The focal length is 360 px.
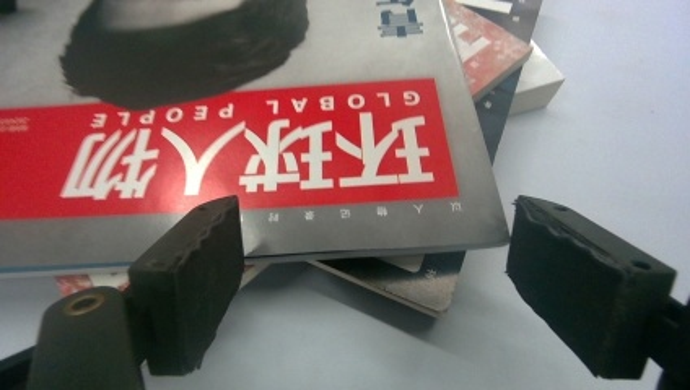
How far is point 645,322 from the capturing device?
0.061 meters

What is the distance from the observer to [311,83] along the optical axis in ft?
0.426

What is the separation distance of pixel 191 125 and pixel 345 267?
0.067 meters

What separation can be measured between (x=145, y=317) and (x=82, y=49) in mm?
138

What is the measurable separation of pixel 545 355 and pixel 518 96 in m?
0.102

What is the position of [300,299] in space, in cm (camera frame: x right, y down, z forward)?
(-1.6, 3.9, 13.0)

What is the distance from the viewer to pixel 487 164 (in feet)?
0.318

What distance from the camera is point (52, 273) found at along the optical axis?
9.1cm

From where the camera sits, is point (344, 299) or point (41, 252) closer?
point (41, 252)

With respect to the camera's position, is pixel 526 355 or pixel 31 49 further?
pixel 31 49

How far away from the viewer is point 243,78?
0.404ft

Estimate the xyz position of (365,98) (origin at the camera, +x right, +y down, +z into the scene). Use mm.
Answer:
(7, -32, 117)

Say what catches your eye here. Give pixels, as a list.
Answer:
- red band [244, 150]

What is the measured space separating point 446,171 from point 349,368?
73mm

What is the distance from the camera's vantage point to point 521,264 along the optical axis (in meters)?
0.085

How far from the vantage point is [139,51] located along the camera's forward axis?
14.0cm

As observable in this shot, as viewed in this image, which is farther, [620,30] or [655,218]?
[620,30]

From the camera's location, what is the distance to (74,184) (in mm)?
101
